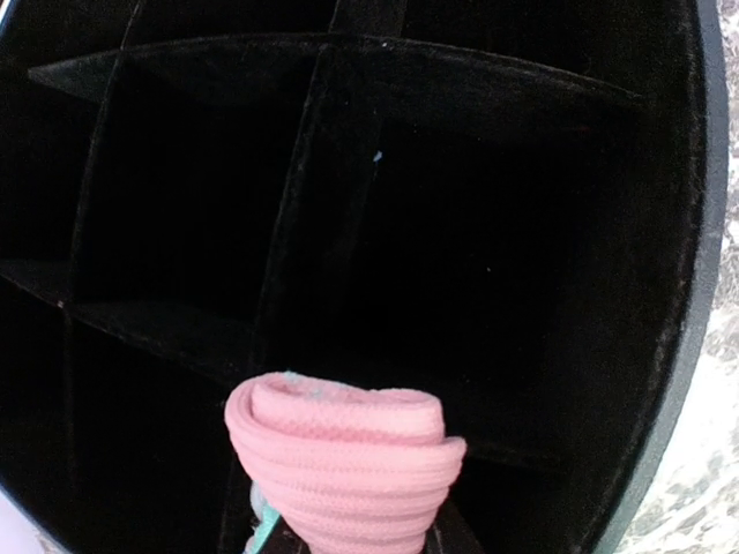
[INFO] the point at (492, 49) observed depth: 12.3cm
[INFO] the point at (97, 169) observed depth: 10.5cm
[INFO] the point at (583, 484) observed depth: 6.3cm
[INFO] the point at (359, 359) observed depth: 13.0cm
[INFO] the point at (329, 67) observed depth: 8.3cm
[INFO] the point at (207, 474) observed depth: 15.5cm
